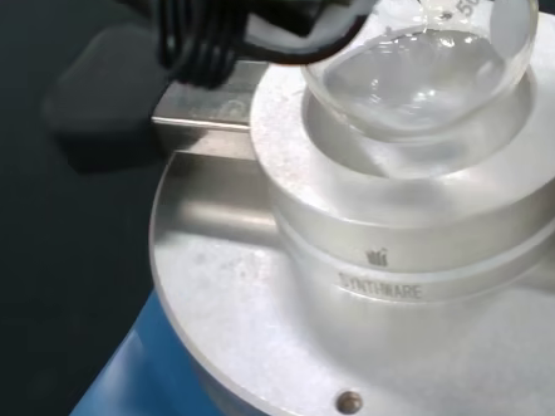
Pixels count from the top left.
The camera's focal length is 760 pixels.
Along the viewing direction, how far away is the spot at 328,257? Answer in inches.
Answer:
6.8
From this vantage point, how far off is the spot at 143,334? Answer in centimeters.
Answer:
21.9
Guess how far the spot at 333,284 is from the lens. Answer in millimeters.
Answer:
176
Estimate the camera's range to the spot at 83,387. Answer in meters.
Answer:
0.284
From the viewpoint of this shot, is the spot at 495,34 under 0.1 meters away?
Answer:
No
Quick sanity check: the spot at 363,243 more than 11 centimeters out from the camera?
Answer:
Yes
